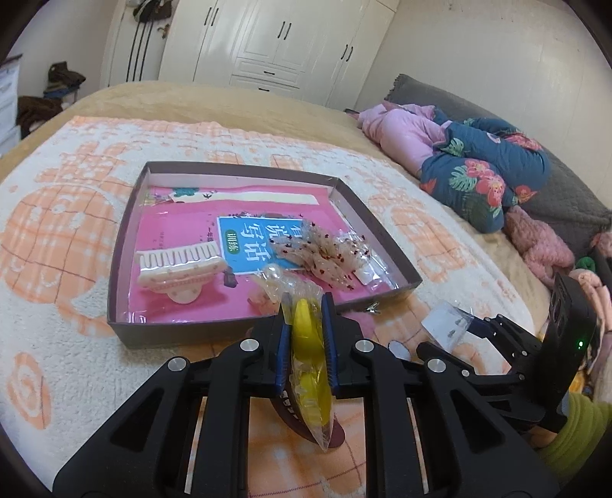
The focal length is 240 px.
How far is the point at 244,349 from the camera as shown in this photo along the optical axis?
0.072 metres

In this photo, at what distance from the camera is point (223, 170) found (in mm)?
302

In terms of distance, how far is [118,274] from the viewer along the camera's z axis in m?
0.138

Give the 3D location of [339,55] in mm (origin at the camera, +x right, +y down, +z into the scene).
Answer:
(394, -2195, 2084)

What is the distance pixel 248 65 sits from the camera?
1917 millimetres

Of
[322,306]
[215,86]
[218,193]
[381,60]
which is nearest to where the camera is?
[322,306]

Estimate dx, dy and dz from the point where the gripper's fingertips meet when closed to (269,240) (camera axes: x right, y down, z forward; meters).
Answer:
(-0.037, -0.039, 0.108)

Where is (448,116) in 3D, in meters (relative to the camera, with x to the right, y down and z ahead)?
(1.050, -0.935, 1.309)

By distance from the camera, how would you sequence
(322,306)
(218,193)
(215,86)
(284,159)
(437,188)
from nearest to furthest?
(322,306)
(218,193)
(284,159)
(437,188)
(215,86)

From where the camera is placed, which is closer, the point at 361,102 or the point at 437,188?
the point at 437,188

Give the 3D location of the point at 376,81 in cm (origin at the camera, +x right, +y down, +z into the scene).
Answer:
(85.3, -194.7, 224.1)

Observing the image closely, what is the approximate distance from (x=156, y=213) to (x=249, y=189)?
13.9 cm

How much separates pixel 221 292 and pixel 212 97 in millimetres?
962

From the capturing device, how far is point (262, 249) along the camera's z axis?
0.825 ft

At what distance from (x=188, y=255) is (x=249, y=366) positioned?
12.6 centimetres

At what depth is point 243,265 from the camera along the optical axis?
22.8 cm

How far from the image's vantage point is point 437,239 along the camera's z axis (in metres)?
0.436

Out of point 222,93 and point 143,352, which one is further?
point 222,93

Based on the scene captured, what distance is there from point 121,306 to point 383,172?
688mm

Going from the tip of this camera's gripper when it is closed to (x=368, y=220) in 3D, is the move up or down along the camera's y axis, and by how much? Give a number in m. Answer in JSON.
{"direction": "up", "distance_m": 0.070}

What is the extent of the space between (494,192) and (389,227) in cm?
46.0

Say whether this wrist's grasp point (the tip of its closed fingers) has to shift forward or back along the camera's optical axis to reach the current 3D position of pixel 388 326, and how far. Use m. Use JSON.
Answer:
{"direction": "forward", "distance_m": 0.099}

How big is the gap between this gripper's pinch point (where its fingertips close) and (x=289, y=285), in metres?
0.050

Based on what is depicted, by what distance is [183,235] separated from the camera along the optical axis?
22.6cm

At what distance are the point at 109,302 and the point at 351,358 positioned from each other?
151 millimetres

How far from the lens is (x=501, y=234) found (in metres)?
0.760

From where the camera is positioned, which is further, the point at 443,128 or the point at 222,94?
the point at 222,94
